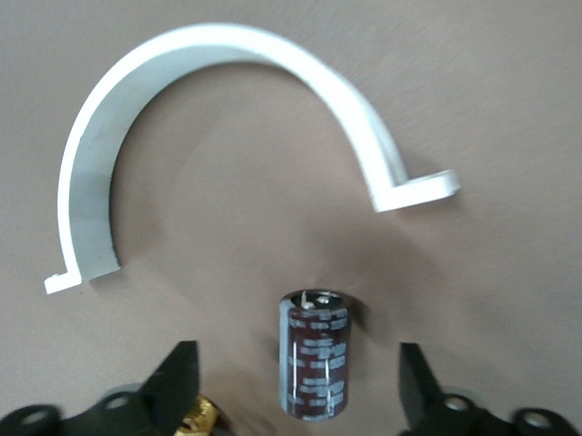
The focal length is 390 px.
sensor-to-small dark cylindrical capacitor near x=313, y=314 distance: 151 mm
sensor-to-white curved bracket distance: 158 mm
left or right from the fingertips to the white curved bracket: left
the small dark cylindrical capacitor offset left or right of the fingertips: 7 mm right
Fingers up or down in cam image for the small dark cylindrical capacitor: up
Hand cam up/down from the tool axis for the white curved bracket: up
